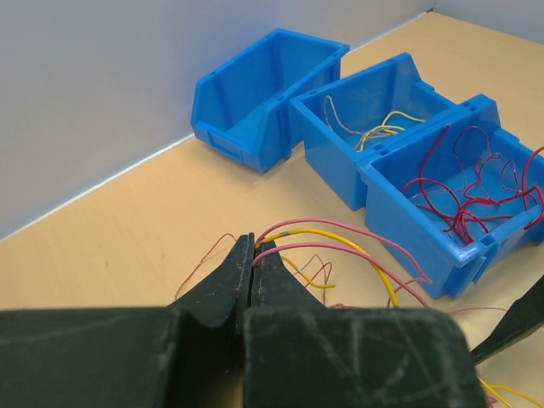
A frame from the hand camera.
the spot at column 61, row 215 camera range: 550 mm
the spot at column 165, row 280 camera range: 450 mm
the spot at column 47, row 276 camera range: 477 mm
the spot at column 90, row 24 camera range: 452 mm
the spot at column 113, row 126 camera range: 547 mm
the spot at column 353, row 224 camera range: 472 mm
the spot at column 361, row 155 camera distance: 397 mm
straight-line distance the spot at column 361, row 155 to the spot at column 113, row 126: 386 mm
